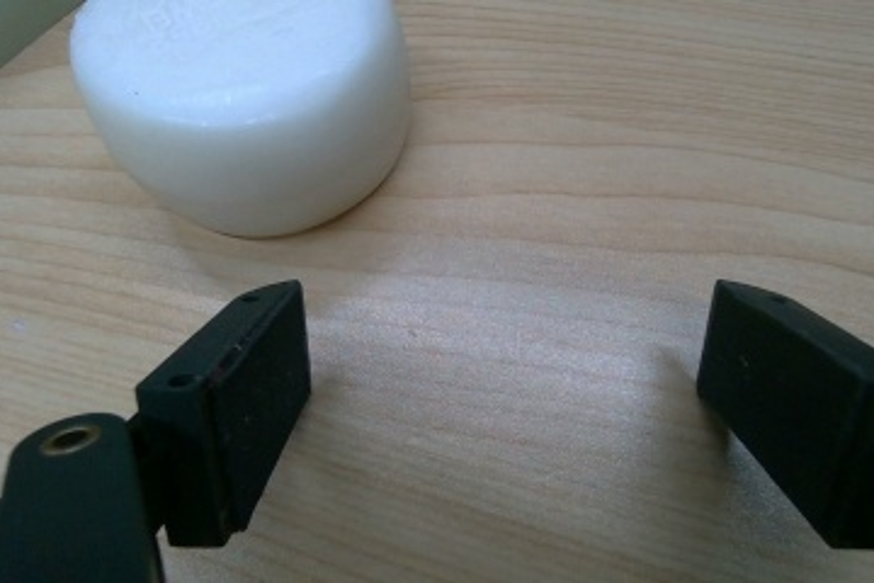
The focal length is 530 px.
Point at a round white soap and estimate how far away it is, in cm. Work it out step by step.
Location: (243, 93)
Endpoints: (93, 117), (409, 117)
Size in pixels = 409 - 93 = 316 px
Real size ≈ 6.0 cm
Distance from the camera = focal length * real size / size in pixels = 530 * 6.0 / 316 = 10.1 cm
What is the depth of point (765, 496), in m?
0.096
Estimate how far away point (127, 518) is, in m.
0.046
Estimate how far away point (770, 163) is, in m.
0.131
